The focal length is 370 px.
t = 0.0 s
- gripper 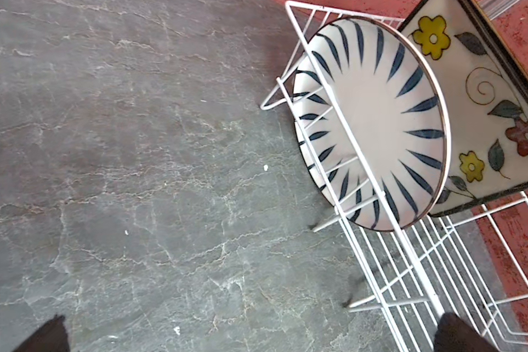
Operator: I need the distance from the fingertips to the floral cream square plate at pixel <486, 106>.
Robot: approx 387 millimeters
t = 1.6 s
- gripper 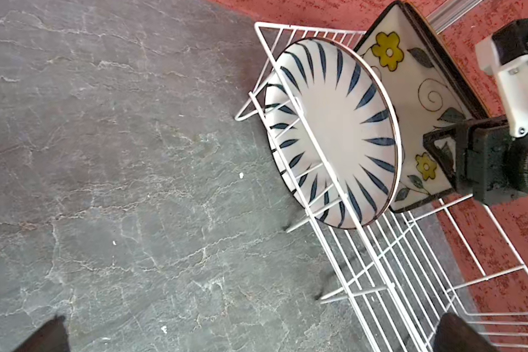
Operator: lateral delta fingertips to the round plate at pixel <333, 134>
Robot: My estimate is 93 millimeters to the right.
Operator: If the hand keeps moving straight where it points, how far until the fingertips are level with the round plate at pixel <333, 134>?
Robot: Still 294 millimeters.
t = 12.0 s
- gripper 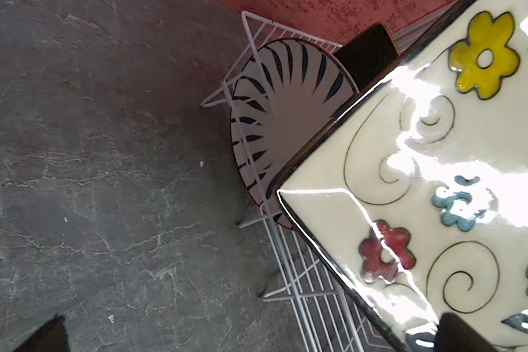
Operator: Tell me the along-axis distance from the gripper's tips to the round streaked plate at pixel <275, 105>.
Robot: The round streaked plate at pixel <275, 105> is 337 millimeters ahead.
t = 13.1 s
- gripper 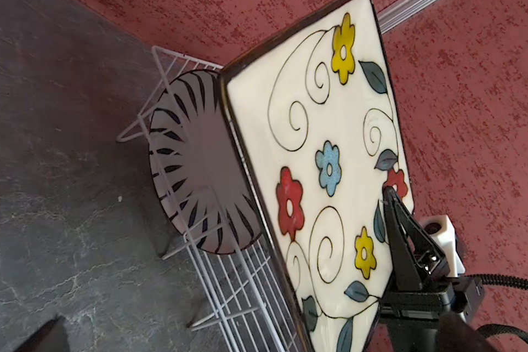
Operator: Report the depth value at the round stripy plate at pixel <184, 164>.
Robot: It's roughly 468 millimeters from the lens.
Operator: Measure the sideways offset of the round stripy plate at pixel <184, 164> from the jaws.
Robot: Maybe 80 millimeters to the left.
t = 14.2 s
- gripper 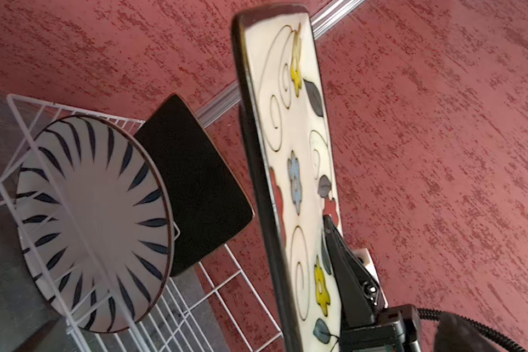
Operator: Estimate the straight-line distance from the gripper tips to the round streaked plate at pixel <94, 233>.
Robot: About 325 millimeters from the round streaked plate at pixel <94, 233>.
